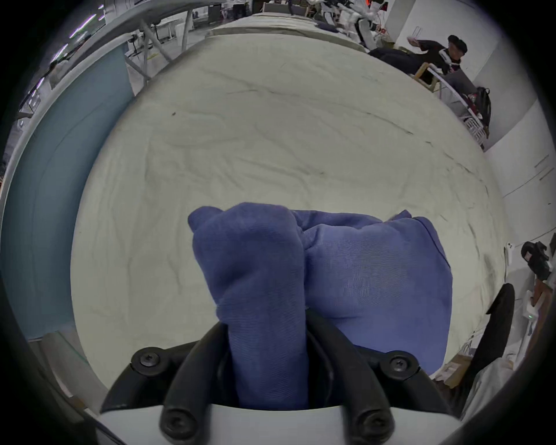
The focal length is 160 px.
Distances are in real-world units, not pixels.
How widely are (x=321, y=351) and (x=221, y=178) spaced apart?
174 millimetres

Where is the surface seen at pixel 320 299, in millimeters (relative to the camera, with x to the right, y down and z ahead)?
(27, 48, 95)

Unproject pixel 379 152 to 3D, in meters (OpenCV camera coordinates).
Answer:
(0.160, -0.112, 0.212)

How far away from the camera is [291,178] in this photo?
7.04 inches

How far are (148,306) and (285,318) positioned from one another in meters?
0.16

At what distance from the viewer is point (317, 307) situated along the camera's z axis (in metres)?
0.10

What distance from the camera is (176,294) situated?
5.13 inches

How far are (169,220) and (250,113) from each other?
18.1 cm

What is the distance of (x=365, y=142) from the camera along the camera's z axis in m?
0.21

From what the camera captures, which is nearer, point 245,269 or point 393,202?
point 245,269

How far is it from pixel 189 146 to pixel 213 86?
0.519ft

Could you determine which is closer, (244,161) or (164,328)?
(164,328)

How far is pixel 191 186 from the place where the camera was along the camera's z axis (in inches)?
6.42

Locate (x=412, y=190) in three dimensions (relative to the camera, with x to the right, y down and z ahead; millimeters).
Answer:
(213, -53, 202)

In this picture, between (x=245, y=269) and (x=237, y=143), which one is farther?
(x=237, y=143)

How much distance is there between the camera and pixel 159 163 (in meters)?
0.17

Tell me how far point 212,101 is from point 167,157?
0.407 feet

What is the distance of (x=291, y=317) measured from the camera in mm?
63

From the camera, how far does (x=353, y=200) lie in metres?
0.18

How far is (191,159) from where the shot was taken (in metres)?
0.17

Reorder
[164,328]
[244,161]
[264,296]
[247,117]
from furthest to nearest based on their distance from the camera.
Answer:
[247,117] > [244,161] > [164,328] > [264,296]

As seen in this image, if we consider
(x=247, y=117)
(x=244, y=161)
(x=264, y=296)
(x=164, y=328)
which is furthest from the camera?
(x=247, y=117)

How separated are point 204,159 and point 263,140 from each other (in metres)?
0.08
